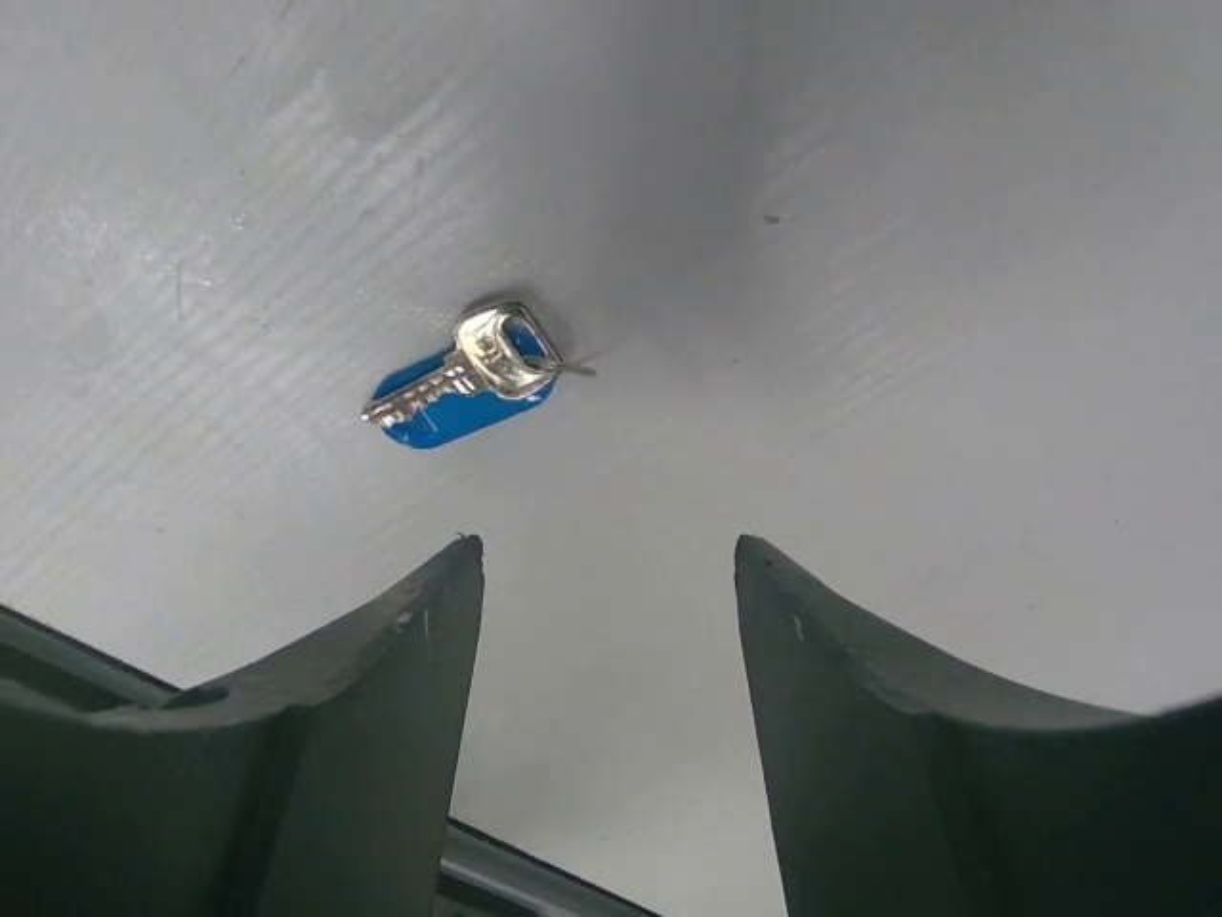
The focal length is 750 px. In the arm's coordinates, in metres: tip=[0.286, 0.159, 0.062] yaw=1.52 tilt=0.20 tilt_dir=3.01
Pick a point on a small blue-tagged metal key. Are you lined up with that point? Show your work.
Small blue-tagged metal key: at (503, 363)
Going straight down, the gripper lands at: (604, 411)
Offset right in the picture ≈ -0.025 m
Offset up in the picture ≈ 0.015 m
Picture right, in the arm's axes = (cos(yaw), sin(yaw)) = (cos(1.52), sin(1.52)) = (0.051, 0.999)
Picture up, in the arm's axes = (-sin(yaw), cos(yaw)) = (-0.999, 0.051)
Move = offset right · picture right + offset up · picture up = -0.025 · (0.051, 0.999) + 0.015 · (-0.999, 0.051) = (-0.016, -0.024) m
Target = tip + move = (0.286, 0.159) + (-0.016, -0.024) = (0.270, 0.135) m
Length of the move = √((-0.016)² + (-0.024)²) = 0.029 m
Lined up (within 0.02 m)? 0.029 ≥ 0.02, so no
